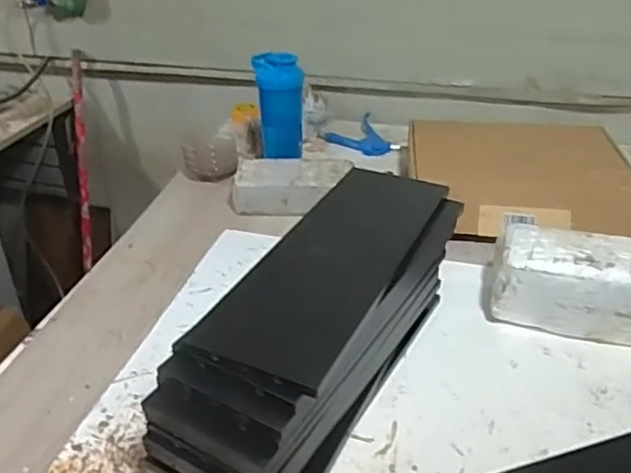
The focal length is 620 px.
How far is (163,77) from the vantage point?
1613mm

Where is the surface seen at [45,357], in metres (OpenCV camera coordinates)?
(-0.345, 0.154, 0.782)

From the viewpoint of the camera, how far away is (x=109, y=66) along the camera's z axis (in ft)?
5.188

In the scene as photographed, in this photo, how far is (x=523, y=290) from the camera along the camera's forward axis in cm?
77.7

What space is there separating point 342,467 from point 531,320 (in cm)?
32.7

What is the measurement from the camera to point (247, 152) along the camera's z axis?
128.7cm

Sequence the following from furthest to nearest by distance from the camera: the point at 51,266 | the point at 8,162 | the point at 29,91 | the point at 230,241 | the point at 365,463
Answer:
the point at 51,266 > the point at 8,162 > the point at 29,91 > the point at 230,241 > the point at 365,463

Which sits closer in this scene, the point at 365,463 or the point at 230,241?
the point at 365,463

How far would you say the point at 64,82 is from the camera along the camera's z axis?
1.622 meters

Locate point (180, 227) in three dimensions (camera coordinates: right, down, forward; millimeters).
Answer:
(-227, -15, 1036)

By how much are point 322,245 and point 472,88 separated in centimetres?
85.0

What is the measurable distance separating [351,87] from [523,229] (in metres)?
0.726

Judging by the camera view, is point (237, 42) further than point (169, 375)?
Yes

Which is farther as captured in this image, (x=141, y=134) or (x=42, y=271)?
(x=42, y=271)

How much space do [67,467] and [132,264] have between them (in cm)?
36.8

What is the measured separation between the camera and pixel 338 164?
111.3 centimetres

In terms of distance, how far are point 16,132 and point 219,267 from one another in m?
0.829

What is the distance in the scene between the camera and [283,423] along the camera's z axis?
1.652 feet

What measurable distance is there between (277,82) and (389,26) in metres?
0.411

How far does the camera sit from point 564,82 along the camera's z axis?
133.4 centimetres

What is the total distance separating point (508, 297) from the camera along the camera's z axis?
790 millimetres

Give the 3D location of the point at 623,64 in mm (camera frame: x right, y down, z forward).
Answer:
(647, -361, 1298)

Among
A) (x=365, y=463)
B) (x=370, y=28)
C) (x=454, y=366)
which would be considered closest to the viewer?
(x=365, y=463)
